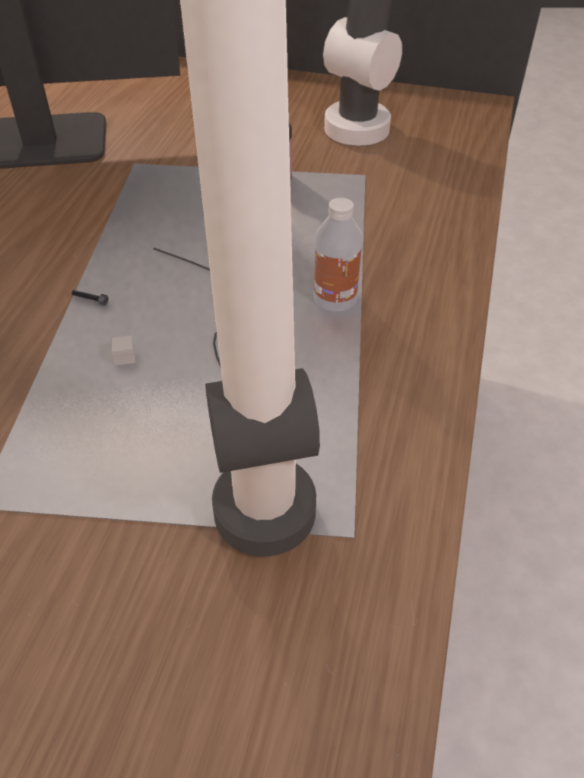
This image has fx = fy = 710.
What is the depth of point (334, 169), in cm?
120.6
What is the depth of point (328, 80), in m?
1.443
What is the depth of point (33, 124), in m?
1.209
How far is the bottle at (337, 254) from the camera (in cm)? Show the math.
Actual span ≈ 15.1 cm
Opposite edges: (335, 311), (340, 198)
Span in the image = √((340 − 335)² + (311 − 198)²) = 113 px
Distance = focal length × actual span ÷ span in the image = 710 × 15.1 ÷ 113 = 94.9 cm
